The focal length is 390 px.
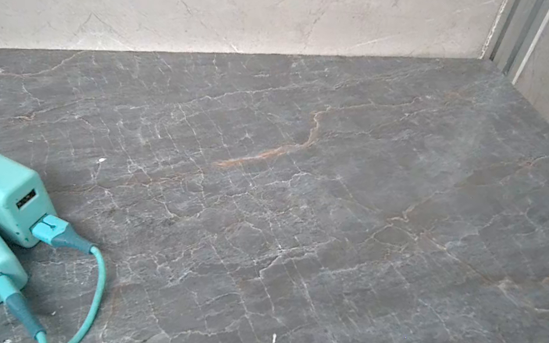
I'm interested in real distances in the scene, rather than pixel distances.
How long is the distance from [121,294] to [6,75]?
25.6 cm

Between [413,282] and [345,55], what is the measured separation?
26.4 centimetres

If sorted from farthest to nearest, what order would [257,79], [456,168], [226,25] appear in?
1. [226,25]
2. [257,79]
3. [456,168]

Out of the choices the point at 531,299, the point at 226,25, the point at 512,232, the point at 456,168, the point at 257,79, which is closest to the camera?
the point at 531,299

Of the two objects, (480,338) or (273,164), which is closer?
(480,338)

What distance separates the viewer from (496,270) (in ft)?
0.76

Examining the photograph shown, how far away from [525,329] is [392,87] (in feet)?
0.78

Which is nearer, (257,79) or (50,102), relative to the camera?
(50,102)

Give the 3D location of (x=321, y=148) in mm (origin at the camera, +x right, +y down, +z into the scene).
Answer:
(36, -15, 309)

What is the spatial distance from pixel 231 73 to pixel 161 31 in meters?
0.10

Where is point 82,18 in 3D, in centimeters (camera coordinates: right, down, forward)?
(-19.5, -14.1, 41.7)

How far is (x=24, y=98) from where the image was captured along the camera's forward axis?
331 millimetres

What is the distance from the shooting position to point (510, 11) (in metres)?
0.45

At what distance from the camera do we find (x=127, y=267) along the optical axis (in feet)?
0.71

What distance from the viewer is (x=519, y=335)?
19.9 centimetres

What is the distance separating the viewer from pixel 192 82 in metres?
0.37

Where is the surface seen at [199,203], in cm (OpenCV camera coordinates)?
(-5.0, 2.1, 25.6)

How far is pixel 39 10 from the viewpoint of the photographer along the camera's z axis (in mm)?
408

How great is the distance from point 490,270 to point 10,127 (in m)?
0.35

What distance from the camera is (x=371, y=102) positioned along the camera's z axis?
363mm

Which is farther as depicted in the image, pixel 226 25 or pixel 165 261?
pixel 226 25

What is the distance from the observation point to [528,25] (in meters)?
0.44
